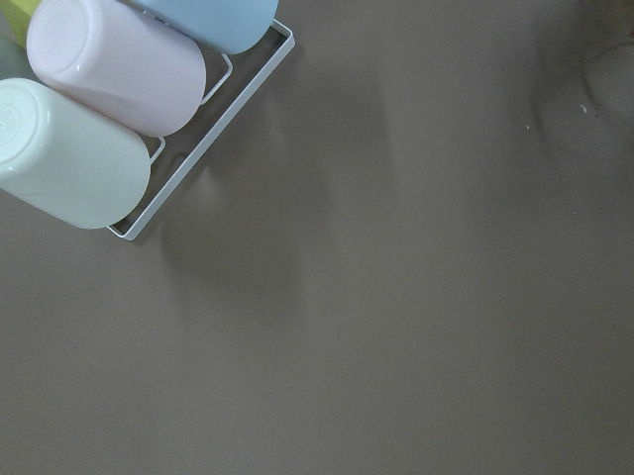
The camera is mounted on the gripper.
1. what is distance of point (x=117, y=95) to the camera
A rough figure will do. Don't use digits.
twenty-six centimetres
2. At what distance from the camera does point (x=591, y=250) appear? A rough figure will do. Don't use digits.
thirty-four centimetres
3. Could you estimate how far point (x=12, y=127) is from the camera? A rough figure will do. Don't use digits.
twenty-four centimetres
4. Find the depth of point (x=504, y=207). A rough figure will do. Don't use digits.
thirty-six centimetres
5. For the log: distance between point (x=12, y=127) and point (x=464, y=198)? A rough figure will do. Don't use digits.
thirty centimetres
